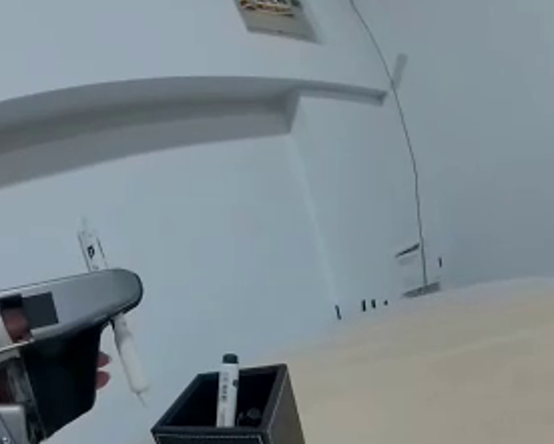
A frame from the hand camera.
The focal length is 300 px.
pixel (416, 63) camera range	151.4 cm
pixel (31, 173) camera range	66.0 cm
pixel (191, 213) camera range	94.2 cm
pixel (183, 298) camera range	86.3 cm
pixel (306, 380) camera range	42.1 cm
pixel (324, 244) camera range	127.9 cm
